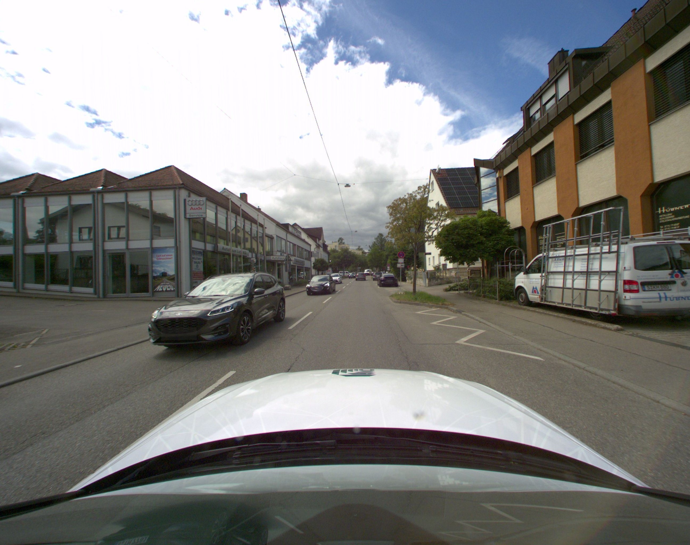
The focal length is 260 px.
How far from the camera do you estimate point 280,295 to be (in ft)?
28.0

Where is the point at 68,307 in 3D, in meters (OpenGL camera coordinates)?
(-12.60, -1.60, -11.58)

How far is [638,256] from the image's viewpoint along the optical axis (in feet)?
22.0

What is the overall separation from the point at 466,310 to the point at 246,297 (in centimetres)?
713

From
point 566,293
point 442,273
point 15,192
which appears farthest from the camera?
point 442,273

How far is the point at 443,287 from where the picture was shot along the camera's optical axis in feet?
57.9

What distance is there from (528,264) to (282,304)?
8.69 m

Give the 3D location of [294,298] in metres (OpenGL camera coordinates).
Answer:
(-3.30, -1.67, -15.52)

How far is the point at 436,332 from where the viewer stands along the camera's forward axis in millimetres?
6185

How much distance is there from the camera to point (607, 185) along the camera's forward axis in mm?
8611

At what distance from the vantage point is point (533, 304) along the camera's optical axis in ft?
30.8

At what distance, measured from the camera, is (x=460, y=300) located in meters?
11.5

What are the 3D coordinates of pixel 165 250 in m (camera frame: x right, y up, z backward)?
(-10.78, 1.19, -15.12)

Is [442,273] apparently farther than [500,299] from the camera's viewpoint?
Yes

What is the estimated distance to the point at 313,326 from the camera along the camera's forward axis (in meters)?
7.26

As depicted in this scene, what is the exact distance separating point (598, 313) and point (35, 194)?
2754 cm

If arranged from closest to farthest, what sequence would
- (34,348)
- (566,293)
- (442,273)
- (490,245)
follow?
(34,348), (566,293), (490,245), (442,273)

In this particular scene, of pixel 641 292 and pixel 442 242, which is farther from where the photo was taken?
pixel 442 242

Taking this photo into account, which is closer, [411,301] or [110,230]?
[411,301]

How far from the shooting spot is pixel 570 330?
579cm

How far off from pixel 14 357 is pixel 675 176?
51.4ft

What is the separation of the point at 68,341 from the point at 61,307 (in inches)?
325

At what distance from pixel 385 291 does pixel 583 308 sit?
540 inches
